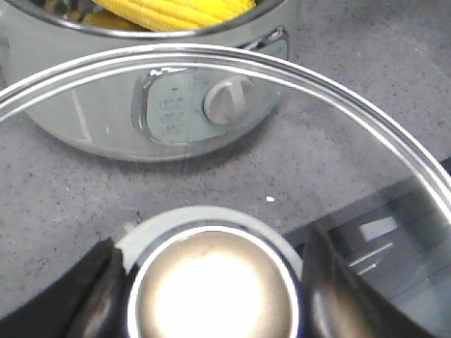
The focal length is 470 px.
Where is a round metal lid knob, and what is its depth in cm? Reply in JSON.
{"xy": [214, 306], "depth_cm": 10.8}
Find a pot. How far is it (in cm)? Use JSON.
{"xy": [171, 113], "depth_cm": 31.5}
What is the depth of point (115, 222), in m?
0.356
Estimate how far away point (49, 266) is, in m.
0.331
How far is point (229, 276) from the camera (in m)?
0.111
